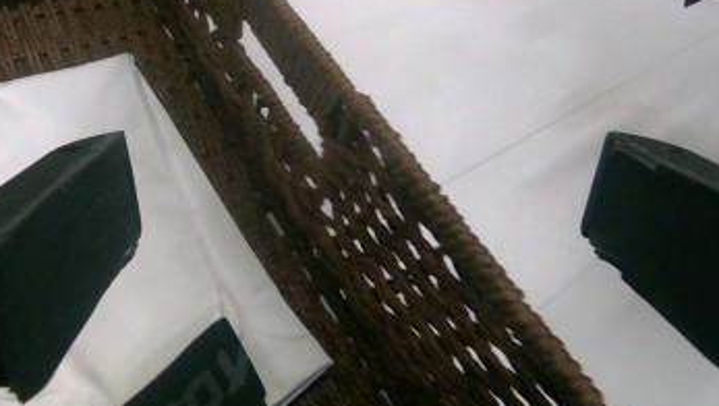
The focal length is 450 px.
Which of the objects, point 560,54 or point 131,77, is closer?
point 131,77

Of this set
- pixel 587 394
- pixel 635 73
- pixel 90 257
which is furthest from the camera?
pixel 635 73

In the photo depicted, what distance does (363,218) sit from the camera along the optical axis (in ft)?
0.568

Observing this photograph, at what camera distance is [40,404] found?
16.7 centimetres

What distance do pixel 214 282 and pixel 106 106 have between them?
0.115 meters

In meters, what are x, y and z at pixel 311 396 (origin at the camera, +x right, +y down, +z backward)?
(-0.022, 0.088, -0.206)

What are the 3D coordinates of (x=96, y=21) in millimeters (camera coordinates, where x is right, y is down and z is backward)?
(-164, -113, -264)

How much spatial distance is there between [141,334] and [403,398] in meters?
0.120

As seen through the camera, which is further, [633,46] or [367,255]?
[633,46]

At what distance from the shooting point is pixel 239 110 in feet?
0.730

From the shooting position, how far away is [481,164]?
0.303m

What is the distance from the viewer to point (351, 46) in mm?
322

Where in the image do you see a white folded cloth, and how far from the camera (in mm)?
(48, 135), 216 mm

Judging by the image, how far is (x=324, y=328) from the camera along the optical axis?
222mm

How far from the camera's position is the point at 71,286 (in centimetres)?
6.7

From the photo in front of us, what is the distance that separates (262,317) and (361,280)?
0.056 metres

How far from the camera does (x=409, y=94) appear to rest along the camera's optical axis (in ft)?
1.033

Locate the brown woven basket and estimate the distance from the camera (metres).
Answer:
(380,251), 0.171 metres

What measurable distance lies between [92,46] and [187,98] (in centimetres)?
6.7
